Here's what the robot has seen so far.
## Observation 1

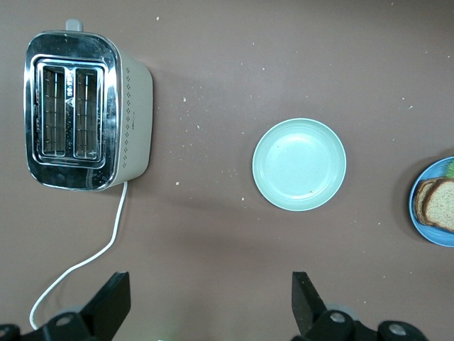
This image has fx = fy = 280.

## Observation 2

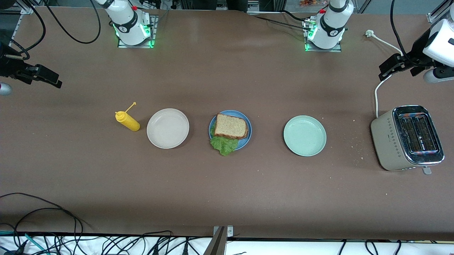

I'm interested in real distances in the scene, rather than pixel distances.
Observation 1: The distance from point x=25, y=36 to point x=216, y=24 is 41.7 cm.
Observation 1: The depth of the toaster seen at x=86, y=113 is 44.2 cm.
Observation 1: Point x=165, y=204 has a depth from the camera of 62.7 cm.
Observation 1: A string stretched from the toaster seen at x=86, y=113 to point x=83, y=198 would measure 26.8 cm.
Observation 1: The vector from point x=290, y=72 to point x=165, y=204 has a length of 39.9 cm.
